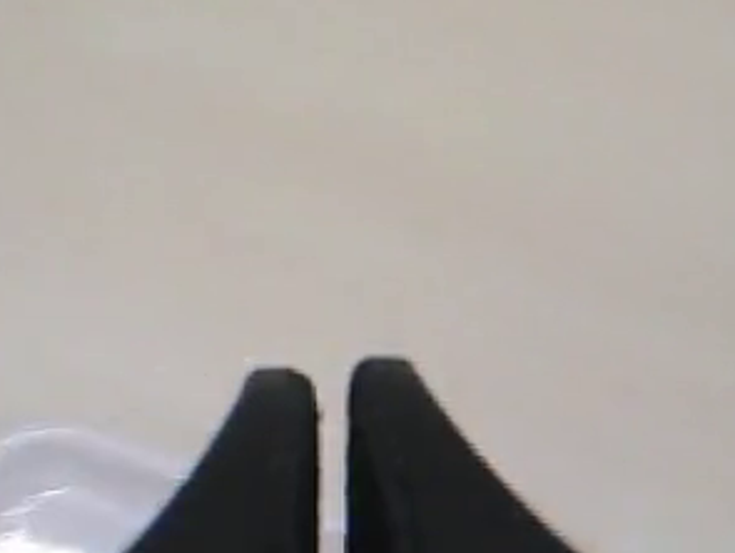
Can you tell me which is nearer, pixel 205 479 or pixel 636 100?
pixel 205 479

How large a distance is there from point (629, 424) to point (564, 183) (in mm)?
82

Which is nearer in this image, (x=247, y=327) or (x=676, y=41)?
(x=247, y=327)

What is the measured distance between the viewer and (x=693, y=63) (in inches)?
17.42

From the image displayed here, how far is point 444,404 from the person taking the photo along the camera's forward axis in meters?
0.390

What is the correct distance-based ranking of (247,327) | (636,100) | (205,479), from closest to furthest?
(205,479)
(247,327)
(636,100)

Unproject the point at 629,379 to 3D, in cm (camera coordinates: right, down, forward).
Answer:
(8.2, 3.2, 40.1)

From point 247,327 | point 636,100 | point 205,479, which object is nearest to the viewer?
point 205,479

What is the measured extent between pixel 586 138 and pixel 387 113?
0.227 ft

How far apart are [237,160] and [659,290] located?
5.68 inches

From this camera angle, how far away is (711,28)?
0.448m

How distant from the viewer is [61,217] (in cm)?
38.9

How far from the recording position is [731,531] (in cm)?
39.1

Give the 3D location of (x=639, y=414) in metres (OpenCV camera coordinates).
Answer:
(0.084, 0.043, 0.398)

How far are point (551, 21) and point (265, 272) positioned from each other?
0.141 meters

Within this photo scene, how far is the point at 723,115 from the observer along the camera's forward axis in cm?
43.7

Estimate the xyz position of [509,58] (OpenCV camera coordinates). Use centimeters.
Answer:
(5.0, -7.7, 43.2)

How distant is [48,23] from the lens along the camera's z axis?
40.8cm

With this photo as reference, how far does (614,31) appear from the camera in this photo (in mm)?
442

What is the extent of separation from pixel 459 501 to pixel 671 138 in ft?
1.188

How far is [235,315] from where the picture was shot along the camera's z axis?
0.388 m

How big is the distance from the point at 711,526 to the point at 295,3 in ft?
0.710

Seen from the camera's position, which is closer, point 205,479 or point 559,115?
point 205,479
